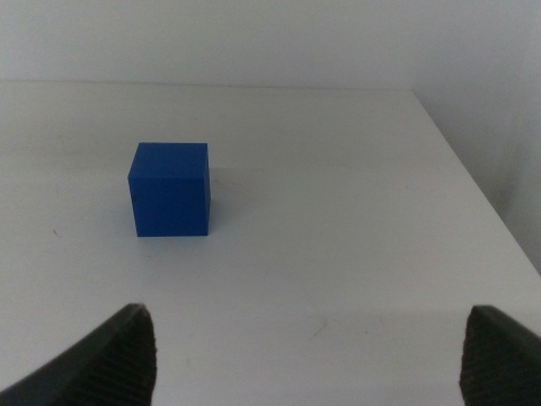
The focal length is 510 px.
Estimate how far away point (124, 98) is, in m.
0.593
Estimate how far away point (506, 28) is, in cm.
62.4
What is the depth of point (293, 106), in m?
0.604
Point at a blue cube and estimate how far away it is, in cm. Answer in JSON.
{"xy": [168, 178], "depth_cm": 35.3}
